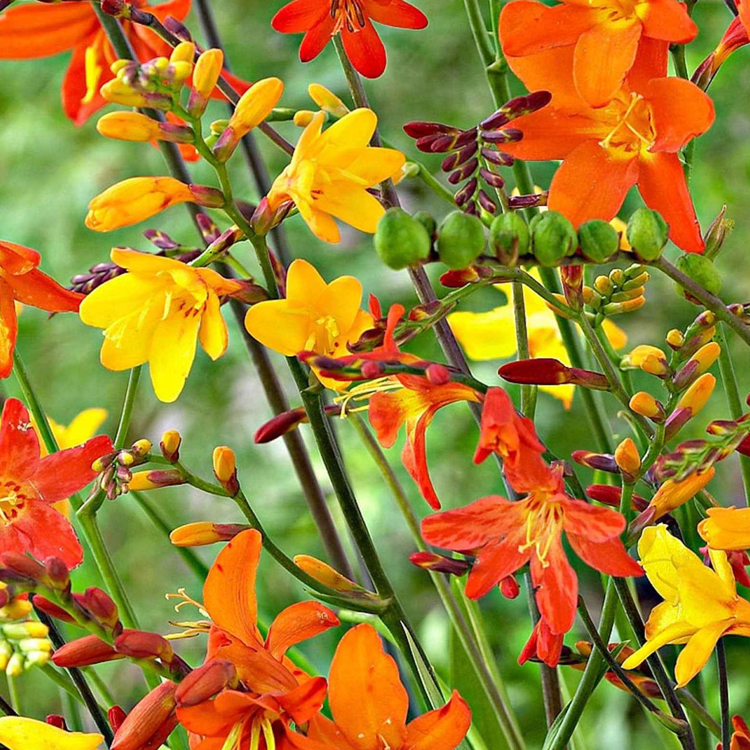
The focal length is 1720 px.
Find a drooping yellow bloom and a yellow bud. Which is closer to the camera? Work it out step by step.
Drooping yellow bloom: at (505, 336), depth ≈ 39.2 cm
Yellow bud: at (134, 201), depth ≈ 29.2 cm
Comparison: 29.2 < 39.2
Closer: yellow bud
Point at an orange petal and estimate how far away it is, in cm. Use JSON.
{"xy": [30, 32], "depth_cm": 39.4}
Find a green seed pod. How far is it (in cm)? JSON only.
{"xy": [401, 239], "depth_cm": 25.6}
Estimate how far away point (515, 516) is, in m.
0.287
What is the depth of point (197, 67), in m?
0.290
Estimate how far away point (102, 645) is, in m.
0.277
